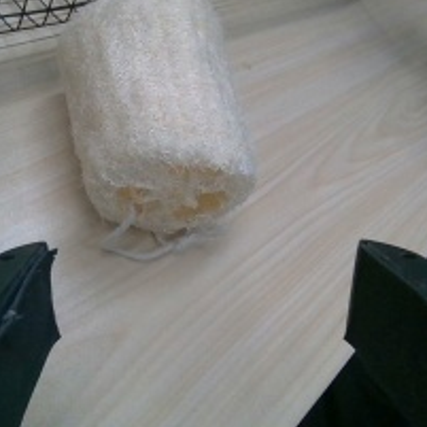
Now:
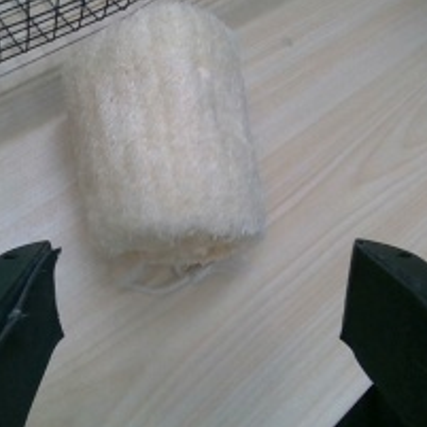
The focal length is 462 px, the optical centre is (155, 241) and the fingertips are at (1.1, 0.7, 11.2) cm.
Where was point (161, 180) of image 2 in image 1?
[168, 110]
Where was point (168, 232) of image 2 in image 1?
[175, 157]
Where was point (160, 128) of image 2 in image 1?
[165, 69]
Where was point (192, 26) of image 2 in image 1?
out of view
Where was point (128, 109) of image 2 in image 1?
[134, 54]
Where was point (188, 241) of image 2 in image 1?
[189, 175]
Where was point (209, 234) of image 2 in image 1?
[211, 165]
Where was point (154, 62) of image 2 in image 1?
[158, 16]
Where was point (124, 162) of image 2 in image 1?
[131, 95]
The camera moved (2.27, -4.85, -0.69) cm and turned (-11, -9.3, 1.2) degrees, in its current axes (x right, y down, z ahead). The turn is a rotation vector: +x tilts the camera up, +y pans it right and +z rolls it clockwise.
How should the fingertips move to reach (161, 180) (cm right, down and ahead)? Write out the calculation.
Same point in image 1: (168, 110)
Lens distortion: small
Corrected for the turn = (168, 110) rotated by (11, 9.3, -1.2) degrees = (244, 3)
Disparity in y = 3 - 180 = -177 px
Pixels from centre = 3 - 241 = -238 px
Depth = (focal length · move down - pixels from centre · move ahead) / disparity = (462 · (-4.85) - (-238) · (-0.69)) / (-177) = (-2240.7 - 164.22) / (-177) = -2404.92 / (-177) = 13.6 cm
Right of the camera = (x - centre x) · depth / focal length = (161 - 155) · 13.6 / 462 = 0.2 cm
Down from the camera = (y - centre y) · depth / focal length = (180 - 241) · 13.6 / 462 = -1.8 cm
From the fingertips = (right, down, depth) - fingertips = (0.2, -1.8, 13.6) - (1.1, 0.7, 11.2) = (-0.9, -2.5, 2.4) cm
Between the fingers? no
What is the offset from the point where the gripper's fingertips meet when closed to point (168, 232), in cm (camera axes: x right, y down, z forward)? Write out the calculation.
Same point in image 1: (175, 157)
Lens distortion: small
Corrected for the turn = (175, 157) rotated by (11, 9.3, -1.2) degrees = (252, 56)
Disparity in y = 56 - 232 = -176 px
Pixels from centre = 56 - 241 = -185 px
Depth = (focal length · move down - pixels from centre · move ahead) / disparity = (462 · (-4.85) - (-185) · (-0.69)) / (-176) = (-2240.7 - 127.65) / (-176) = -2368.35 / (-176) = 13.5 cm
Right of the camera = (x - centre x) · depth / focal length = (168 - 155) · 13.5 / 462 = 0.4 cm
Down from the camera = (y - centre y) · depth / focal length = (232 - 241) · 13.5 / 462 = -0.3 cm
From the fingertips = (right, down, depth) - fingertips = (0.4, -0.3, 13.5) - (1.1, 0.7, 11.2) = (-0.7, -1.0, 2.3) cm
Between the fingers? no
